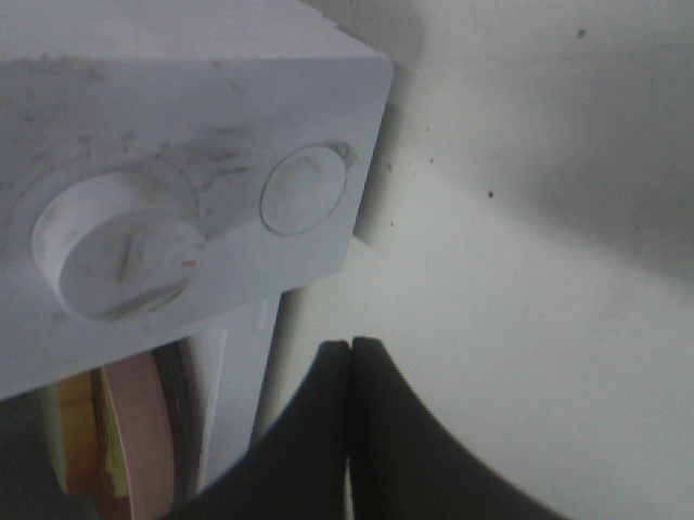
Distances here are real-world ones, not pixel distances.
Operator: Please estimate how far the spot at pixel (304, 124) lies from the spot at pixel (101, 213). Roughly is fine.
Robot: 7 cm
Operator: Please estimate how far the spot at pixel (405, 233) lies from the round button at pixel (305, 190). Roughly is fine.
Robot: 5 cm
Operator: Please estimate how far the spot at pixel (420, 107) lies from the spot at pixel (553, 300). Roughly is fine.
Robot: 8 cm
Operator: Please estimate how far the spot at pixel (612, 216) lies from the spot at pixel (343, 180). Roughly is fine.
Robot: 9 cm
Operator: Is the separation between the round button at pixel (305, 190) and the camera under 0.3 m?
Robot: yes
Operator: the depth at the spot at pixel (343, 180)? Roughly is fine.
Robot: 19 cm
